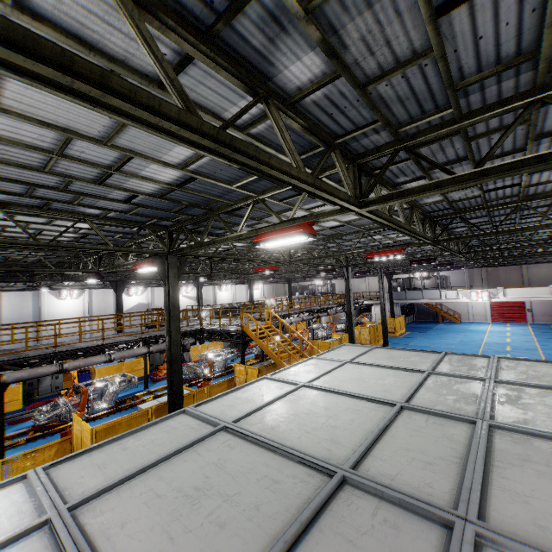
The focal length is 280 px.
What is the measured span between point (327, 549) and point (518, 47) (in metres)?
5.55

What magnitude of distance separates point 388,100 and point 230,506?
17.8 ft

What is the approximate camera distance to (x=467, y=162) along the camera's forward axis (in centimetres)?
647

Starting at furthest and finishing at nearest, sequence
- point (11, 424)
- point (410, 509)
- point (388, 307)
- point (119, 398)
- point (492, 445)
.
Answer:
point (388, 307), point (119, 398), point (11, 424), point (492, 445), point (410, 509)

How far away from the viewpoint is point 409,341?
101ft

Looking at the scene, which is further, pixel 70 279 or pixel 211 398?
pixel 70 279

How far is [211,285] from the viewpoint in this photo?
45.8m

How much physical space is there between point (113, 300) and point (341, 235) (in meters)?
34.0

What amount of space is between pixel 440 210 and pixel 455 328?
110ft

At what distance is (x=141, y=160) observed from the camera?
5.49m

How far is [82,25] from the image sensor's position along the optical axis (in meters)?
2.73

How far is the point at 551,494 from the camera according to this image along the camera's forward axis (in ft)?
8.10

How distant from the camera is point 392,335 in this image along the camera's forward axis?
33781 mm

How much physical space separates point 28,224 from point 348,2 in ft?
36.3

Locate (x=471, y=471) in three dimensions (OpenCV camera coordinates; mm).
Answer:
(1945, 1945, 2748)

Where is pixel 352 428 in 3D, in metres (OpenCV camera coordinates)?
(1.06, 2.11, 3.83)

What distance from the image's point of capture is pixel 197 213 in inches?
364

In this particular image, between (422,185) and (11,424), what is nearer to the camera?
(422,185)

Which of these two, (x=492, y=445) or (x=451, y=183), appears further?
(x=451, y=183)

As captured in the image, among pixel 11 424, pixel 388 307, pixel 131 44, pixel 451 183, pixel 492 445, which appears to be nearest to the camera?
pixel 131 44

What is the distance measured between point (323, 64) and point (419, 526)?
15.7ft

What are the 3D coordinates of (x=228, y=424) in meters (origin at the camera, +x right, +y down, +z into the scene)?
(-0.68, 2.17, 4.02)

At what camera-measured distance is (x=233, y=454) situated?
3.38 m
